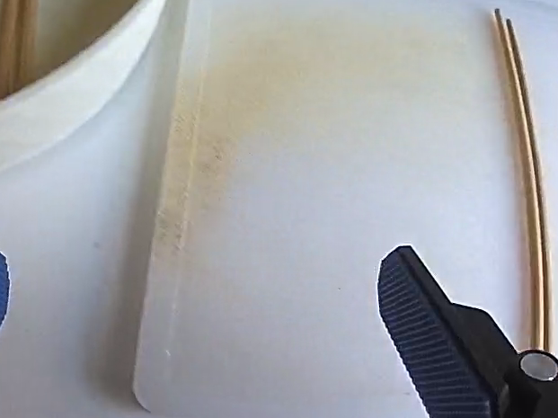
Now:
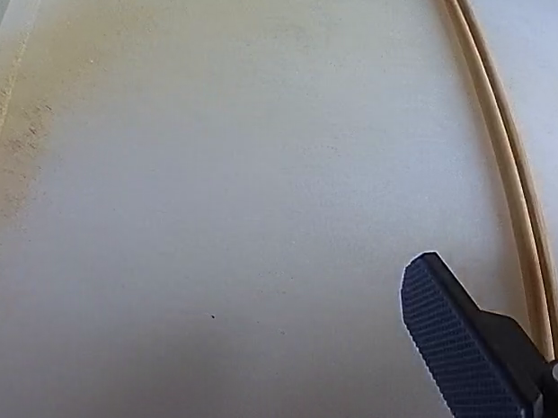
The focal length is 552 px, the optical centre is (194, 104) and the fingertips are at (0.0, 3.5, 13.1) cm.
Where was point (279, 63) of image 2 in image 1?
[388, 109]
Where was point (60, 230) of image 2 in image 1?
[245, 230]
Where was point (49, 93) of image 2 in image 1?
[227, 128]
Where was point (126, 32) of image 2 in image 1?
[278, 77]
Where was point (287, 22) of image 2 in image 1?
[393, 73]
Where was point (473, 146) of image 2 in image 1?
[510, 179]
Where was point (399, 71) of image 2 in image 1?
[466, 117]
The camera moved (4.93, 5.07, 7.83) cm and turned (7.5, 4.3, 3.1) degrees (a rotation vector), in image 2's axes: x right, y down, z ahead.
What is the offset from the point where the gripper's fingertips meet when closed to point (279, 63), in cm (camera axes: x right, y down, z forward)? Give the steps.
In image 1: (388, 109)
Lens distortion: small
Corrected for the turn = (388, 109) rotated by (-7.5, -4.3, -3.1) degrees = (346, 172)
Parallax in y = 172 - 63 = 109 px
Pixels from centre = 172 - 104 = 68 px
Depth = (focal length * move down - pixels from centre * move ahead) / parallax = (552 * 5.07 - 68 * 7.83) / 109 = (2798.64 - 532.44) / 109 = 2266.2 / 109 = 20.8 cm
Right of the camera = (x - centre x) * depth / focal length = (279 - 194) * 20.8 / 552 = 3.2 cm
Down from the camera = (y - centre y) * depth / focal length = (63 - 104) * 20.8 / 552 = -1.5 cm
Offset = (right, down, depth) - fingertips = (3.2, -1.5, 20.8) - (0.0, 3.5, 13.1) = (3.2, -5.0, 7.7) cm
Is that point where the fingertips would close? no
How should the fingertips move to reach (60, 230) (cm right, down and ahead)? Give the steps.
In image 1: (245, 230)
Lens distortion: small
Corrected for the turn = (245, 230) rotated by (-7.5, -4.3, -3.1) degrees = (214, 306)
Parallax in x = 214 - 60 = 154 px
Pixels from centre = 214 - 194 = 20 px
Depth = (focal length * move right - pixels from centre * move ahead) / parallax = (552 * 4.93 - 20 * 7.83) / 154 = (2721.36 - 156.6) / 154 = 2564.76 / 154 = 16.7 cm
Right of the camera ≈ -4.2 cm
Down from the camera ≈ 3.9 cm
Offset = (right, down, depth) - fingertips = (-4.2, 3.9, 16.7) - (0.0, 3.5, 13.1) = (-4.2, 0.4, 3.6) cm
Is that point where the fingertips would close? no
